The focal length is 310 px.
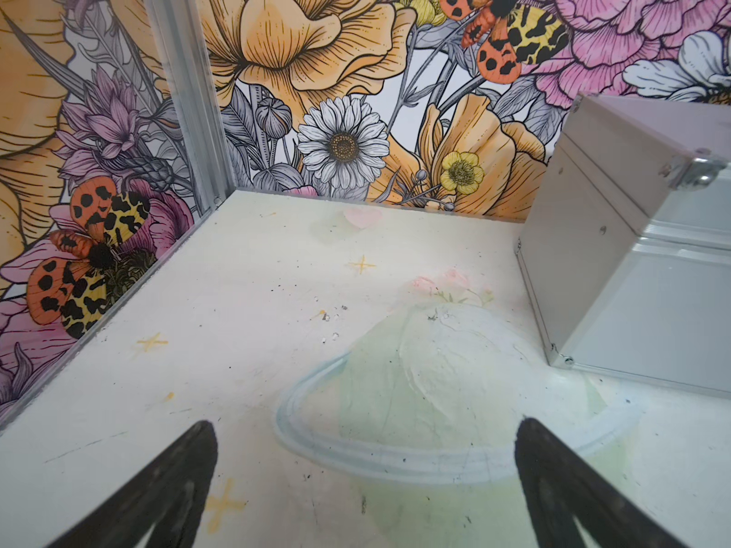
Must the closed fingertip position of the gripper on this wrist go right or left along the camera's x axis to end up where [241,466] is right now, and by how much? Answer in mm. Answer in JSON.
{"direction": "left", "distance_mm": 75}

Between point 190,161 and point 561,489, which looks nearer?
point 561,489

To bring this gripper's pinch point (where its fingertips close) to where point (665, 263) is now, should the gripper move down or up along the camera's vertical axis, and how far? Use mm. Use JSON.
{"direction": "up", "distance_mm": 54}

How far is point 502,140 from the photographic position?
1.282ft

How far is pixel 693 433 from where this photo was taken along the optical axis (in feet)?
0.713

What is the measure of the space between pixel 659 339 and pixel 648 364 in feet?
0.085

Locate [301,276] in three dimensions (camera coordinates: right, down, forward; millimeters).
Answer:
(-65, 2, 316)

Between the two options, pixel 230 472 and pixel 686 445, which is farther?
pixel 686 445

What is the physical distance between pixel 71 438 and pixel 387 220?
0.336 metres

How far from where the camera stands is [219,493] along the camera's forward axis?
7.12 inches

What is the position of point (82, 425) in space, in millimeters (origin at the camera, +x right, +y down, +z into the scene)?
(-183, 92, 204)

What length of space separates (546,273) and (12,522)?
385mm

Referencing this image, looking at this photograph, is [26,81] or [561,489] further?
[26,81]

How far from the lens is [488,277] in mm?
328

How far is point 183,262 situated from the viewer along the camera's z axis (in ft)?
1.062

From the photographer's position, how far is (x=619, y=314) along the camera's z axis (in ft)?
0.678

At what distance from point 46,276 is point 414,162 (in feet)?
1.327

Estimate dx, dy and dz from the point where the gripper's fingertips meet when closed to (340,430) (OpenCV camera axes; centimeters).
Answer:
(-1.7, 4.9, 11.3)

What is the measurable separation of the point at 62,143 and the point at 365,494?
0.354 m

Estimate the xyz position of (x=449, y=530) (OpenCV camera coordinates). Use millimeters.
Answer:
(46, 131, 173)

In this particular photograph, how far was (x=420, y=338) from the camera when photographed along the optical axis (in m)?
0.266

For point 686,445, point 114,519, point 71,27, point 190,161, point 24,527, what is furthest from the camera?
point 190,161

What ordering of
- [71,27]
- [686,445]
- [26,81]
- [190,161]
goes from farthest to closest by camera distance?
1. [190,161]
2. [71,27]
3. [26,81]
4. [686,445]

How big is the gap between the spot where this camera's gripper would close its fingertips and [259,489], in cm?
12.7

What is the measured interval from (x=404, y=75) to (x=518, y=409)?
13.85 inches

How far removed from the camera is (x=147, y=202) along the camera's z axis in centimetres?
36.2

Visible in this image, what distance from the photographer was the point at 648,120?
0.193 meters
